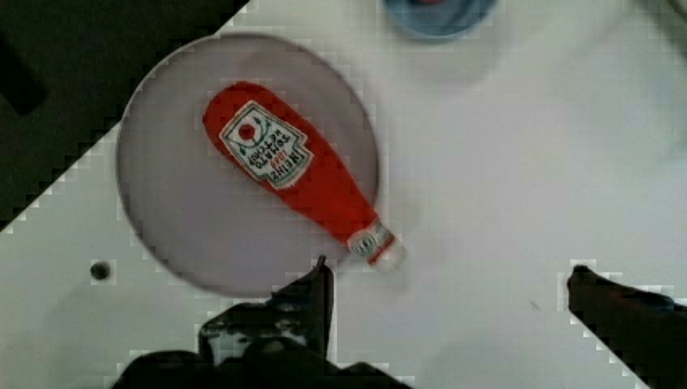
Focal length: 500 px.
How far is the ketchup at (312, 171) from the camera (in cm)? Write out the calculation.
True size ≈ 5.9 cm
Edge pixels: (287, 203), (331, 149)
Size in pixels = √((331 - 287)² + (203 - 149)²) = 70 px
Depth = focal length × true size / size in pixels = 500 × 5.9 / 70 = 42.1 cm
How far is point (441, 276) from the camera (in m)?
0.457
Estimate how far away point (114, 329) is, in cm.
44.3
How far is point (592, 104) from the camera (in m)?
0.475
